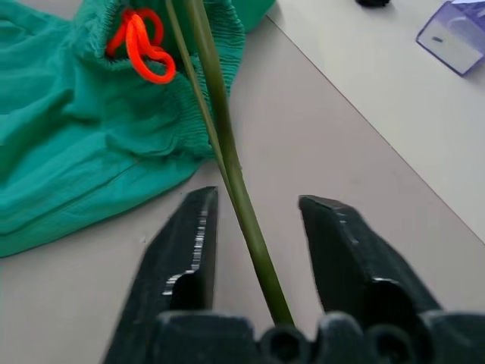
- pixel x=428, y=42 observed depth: 44.2cm
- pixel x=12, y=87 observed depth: 23.2cm
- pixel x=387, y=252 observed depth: 6.7cm
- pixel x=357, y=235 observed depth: 7.0cm
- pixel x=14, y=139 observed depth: 19.3cm
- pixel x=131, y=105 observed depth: 21.6cm
